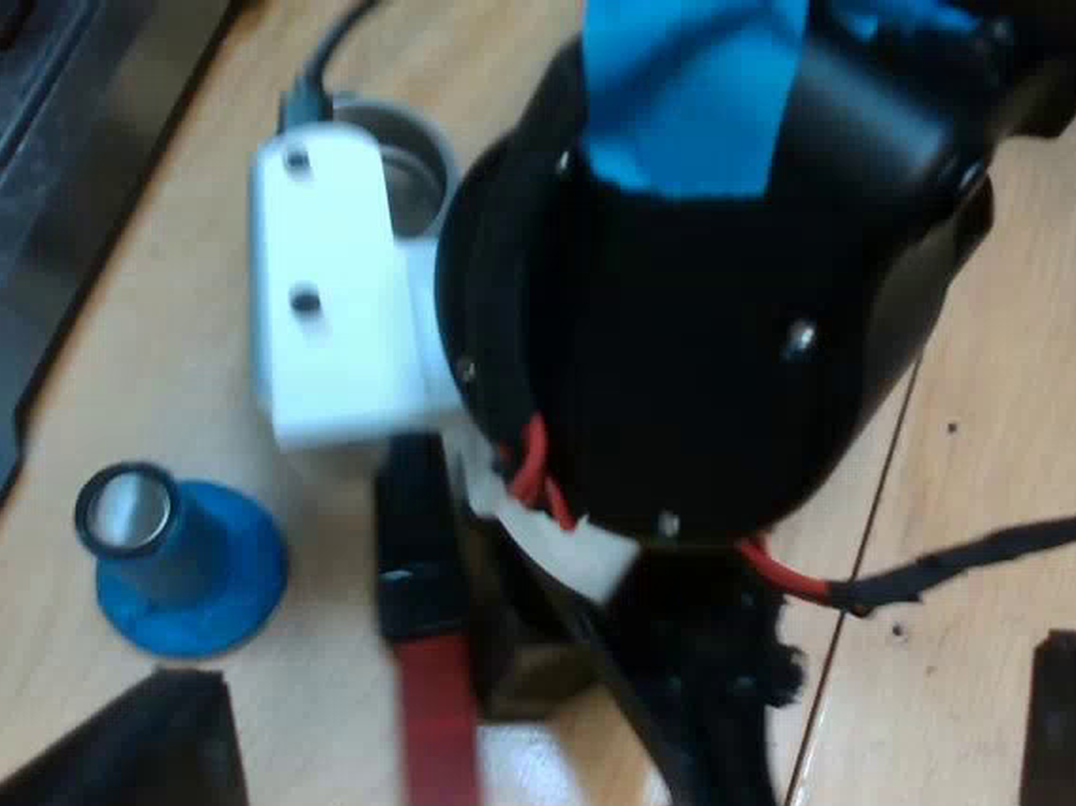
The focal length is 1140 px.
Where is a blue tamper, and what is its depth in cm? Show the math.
Position in the image: (193, 557)
Endpoints: (148, 650), (199, 483)
Apparent span = sqrt((199 - 148)^2 + (650 - 483)^2) = 175 px
Real span ≈ 4.7 cm
Distance from the camera = focal length * real span / apparent span = 1140 * 4.7 / 175 = 30.6 cm
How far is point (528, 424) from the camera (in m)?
0.176
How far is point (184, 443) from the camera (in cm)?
34.1
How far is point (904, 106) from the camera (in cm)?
13.9
